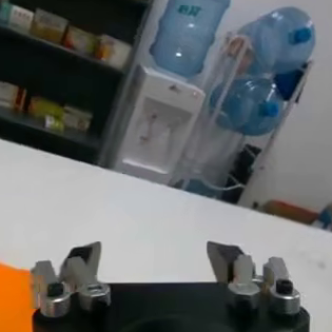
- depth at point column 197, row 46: 154.7 cm
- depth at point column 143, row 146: 163.6 cm
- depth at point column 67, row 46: 163.1 cm
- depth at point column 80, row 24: 169.9 cm
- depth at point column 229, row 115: 167.9 cm
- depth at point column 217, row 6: 147.3 cm
